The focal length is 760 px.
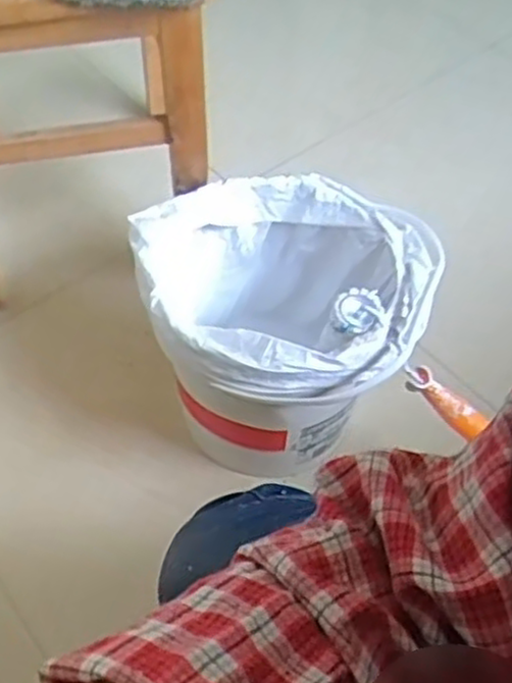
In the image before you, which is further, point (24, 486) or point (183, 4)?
point (24, 486)

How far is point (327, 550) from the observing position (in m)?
0.29

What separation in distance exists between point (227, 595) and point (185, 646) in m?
0.04

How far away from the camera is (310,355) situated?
2.227ft

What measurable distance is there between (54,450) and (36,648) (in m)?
0.23

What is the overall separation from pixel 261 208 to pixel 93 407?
1.023 ft

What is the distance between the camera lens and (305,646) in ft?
0.84

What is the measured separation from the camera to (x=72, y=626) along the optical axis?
76.3 centimetres

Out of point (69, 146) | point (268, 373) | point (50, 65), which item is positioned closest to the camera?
point (268, 373)

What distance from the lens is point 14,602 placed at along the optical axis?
773 mm

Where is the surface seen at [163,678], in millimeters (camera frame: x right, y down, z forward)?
(-27, 98, 217)

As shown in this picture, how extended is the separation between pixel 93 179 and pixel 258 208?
16.23 inches

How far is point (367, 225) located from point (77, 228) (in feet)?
1.60

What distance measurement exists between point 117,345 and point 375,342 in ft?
1.22

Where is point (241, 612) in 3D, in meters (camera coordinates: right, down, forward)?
(-0.005, 0.092, 0.256)

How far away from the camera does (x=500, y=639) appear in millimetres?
260

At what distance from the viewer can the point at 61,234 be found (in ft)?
3.67

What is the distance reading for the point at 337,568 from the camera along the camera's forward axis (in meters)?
0.28

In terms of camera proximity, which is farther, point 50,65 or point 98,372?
point 50,65

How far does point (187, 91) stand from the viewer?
815 millimetres

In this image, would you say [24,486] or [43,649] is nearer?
[43,649]

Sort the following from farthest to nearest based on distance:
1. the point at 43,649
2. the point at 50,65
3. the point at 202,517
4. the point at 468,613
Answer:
the point at 50,65, the point at 43,649, the point at 202,517, the point at 468,613

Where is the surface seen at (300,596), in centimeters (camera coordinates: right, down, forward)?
(1.6, 9.1, 27.0)
